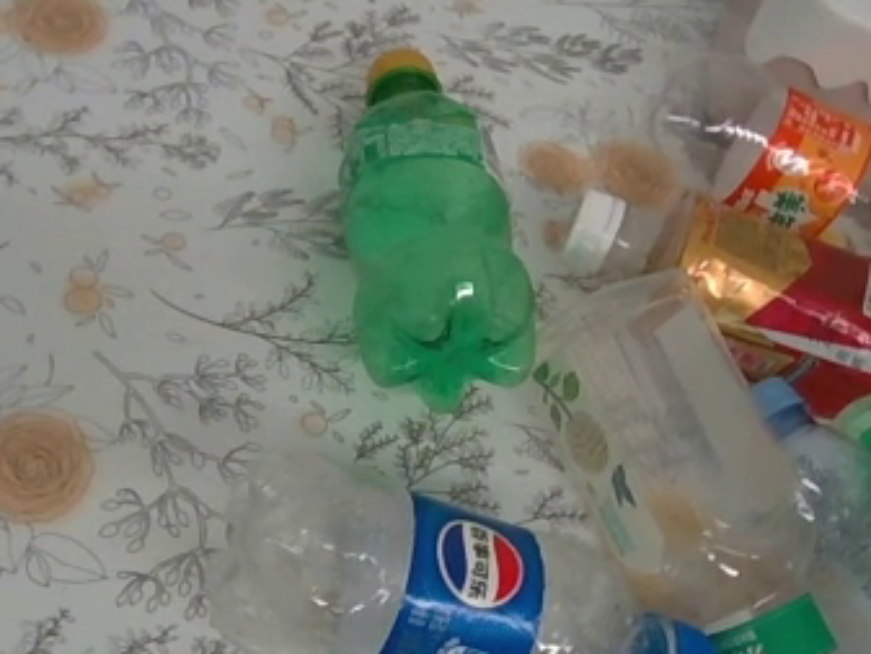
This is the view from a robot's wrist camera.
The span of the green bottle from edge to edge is 6.1 centimeters.
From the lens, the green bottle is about 34.5 centimeters away.
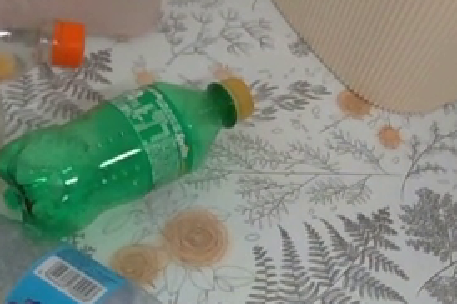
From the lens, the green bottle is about 36.1 centimeters away.
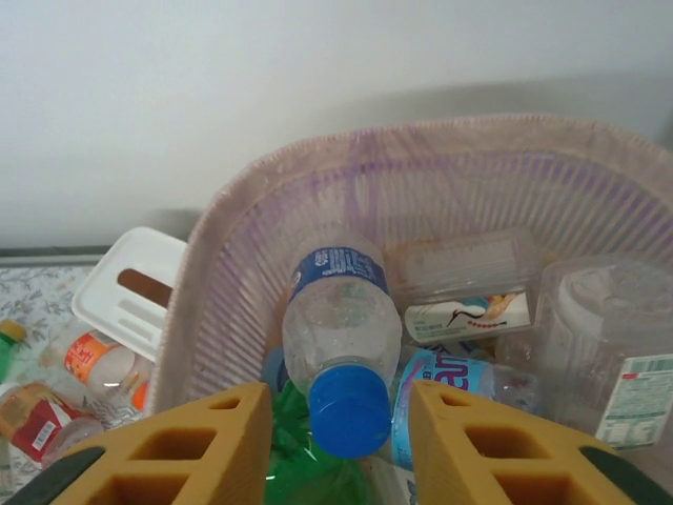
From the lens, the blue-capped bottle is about 17.7 centimeters away.
